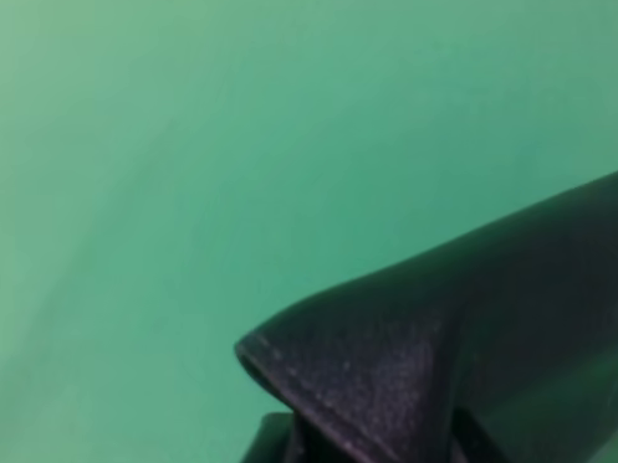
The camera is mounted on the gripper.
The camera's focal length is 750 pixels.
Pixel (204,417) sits 22.8cm from the camera.
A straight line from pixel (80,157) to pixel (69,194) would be 1.3cm long.
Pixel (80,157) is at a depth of 24.2cm.
